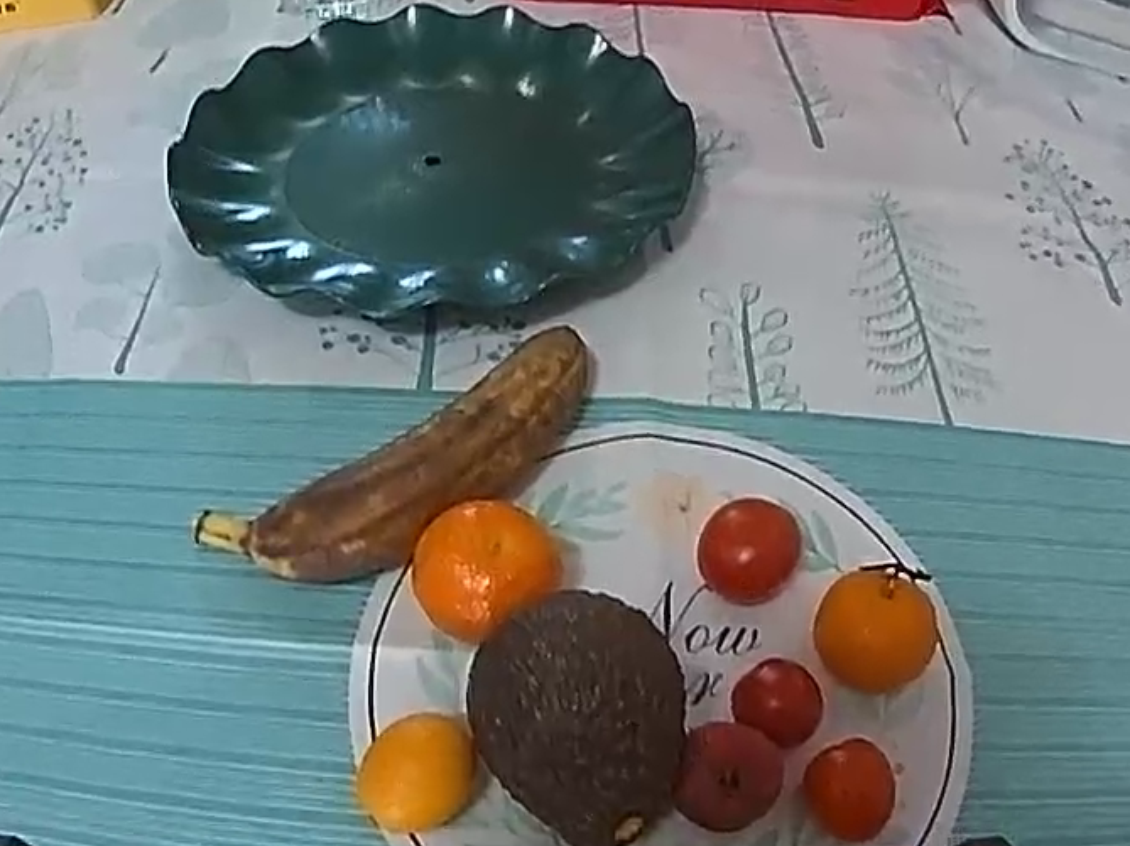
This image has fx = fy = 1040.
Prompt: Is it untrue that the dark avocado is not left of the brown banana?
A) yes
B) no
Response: B

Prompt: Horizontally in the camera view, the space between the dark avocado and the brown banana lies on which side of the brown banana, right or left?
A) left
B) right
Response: B

